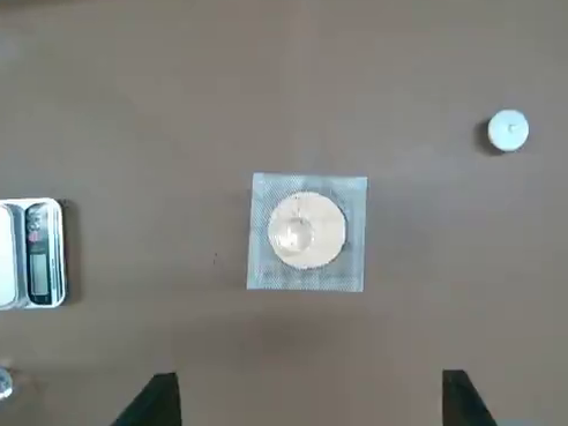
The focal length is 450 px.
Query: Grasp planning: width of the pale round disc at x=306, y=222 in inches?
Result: 3
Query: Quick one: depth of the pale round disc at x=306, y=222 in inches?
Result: 19
